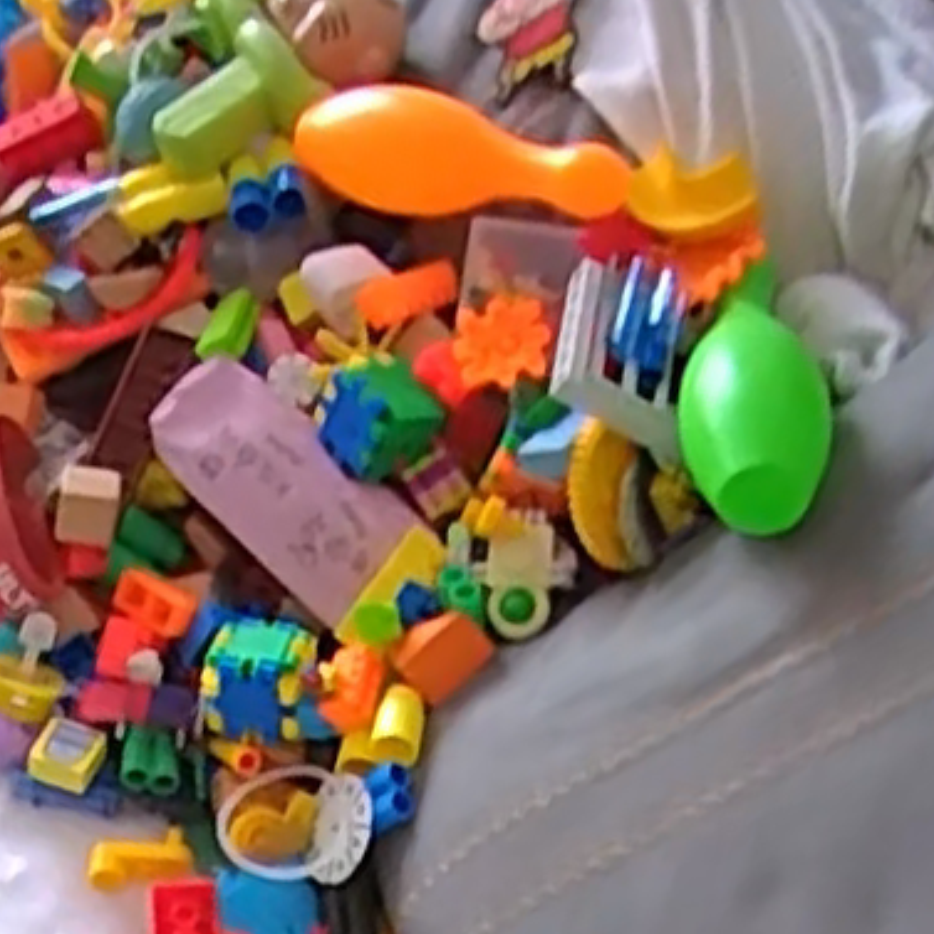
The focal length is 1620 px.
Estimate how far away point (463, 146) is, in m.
0.86
